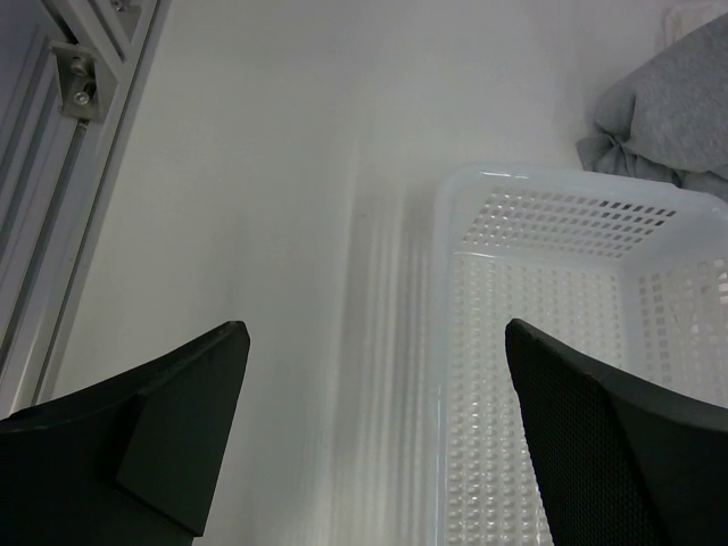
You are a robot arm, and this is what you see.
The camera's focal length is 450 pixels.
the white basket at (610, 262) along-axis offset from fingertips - 0.208 m
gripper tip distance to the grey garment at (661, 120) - 0.420 m
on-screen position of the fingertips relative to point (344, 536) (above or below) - above
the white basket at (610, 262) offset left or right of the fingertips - 0.232 m right
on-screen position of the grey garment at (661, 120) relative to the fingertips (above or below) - above
